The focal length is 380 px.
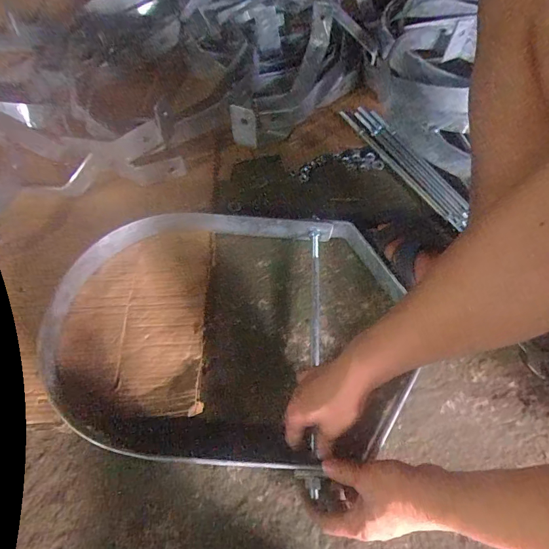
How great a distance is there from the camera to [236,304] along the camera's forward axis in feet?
1.959

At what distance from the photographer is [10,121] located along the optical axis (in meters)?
0.764

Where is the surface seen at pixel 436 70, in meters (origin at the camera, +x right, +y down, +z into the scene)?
(0.343, -0.431, 0.794)

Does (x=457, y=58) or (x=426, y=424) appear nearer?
(x=426, y=424)

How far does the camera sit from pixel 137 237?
63.2 cm

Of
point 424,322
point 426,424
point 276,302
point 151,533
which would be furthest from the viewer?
point 276,302

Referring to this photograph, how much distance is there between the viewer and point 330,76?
819 millimetres

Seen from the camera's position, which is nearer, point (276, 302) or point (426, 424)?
point (426, 424)

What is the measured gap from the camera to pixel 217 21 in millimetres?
899

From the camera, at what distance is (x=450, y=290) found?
0.309 meters

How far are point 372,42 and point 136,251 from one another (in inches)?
30.49

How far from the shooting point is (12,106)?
0.759m

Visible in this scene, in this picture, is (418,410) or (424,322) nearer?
(424,322)

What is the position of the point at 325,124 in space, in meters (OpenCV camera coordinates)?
(0.112, -0.330, 0.828)

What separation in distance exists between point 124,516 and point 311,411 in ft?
0.876

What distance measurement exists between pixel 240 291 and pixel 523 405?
0.438 m

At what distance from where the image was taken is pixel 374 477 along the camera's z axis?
14.57 inches

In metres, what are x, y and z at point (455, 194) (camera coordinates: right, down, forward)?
(0.328, -0.145, 0.680)

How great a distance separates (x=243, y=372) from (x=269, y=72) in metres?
0.705

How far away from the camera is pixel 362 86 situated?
0.820 meters

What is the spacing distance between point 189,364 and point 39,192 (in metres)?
0.442

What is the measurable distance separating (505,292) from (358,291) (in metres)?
0.332

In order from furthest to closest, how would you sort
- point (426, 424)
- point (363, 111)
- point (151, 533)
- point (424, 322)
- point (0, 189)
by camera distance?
1. point (363, 111)
2. point (0, 189)
3. point (426, 424)
4. point (151, 533)
5. point (424, 322)
